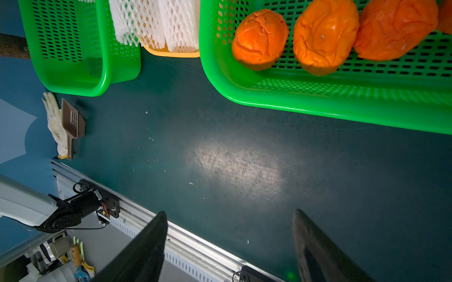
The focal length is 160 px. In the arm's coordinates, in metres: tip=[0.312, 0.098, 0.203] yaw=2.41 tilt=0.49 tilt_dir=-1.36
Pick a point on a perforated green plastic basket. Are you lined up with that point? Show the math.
Perforated green plastic basket: at (397, 92)
Spot straight below the gripper: (272, 144)
Offset right in the picture: about 0.134 m
Offset up in the picture: about 0.077 m
Picture right, in the arm's axes = (cos(yaw), sin(yaw)) = (cos(2.41), sin(2.41)) = (-0.744, 0.668)
Picture up, in the arm's axes = (-sin(yaw), cos(yaw)) = (-0.668, -0.744)
Move = offset right * picture right + offset up * picture up = 0.134 * (-0.744, 0.668) + 0.077 * (-0.668, -0.744) = (-0.151, 0.032) m
Goal = tip + move = (0.312, 0.098) + (-0.151, 0.032) = (0.161, 0.130) m
Distance to move = sqrt((-0.151)^2 + 0.032^2) = 0.154 m
Lined up (within 0.02 m)? 0.154 >= 0.02, so no
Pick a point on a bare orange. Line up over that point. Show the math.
Bare orange: at (396, 22)
Spot straight below the gripper: (272, 144)
Offset right in the picture: about 0.112 m
Offset up in the picture: about 0.136 m
Picture right, in the arm's axes = (cos(yaw), sin(yaw)) = (cos(2.41), sin(2.41)) = (-0.744, 0.668)
Picture up, in the arm's axes = (-sin(yaw), cos(yaw)) = (-0.668, -0.744)
Move = offset right * picture right + offset up * picture up = 0.112 * (-0.744, 0.668) + 0.136 * (-0.668, -0.744) = (-0.174, -0.026) m
Goal = tip + move = (0.312, 0.098) + (-0.174, -0.026) = (0.138, 0.072) m
Distance to move = sqrt((-0.174)^2 + (-0.026)^2) = 0.176 m
Lined up before moving (within 0.02 m)? 0.176 >= 0.02, so no
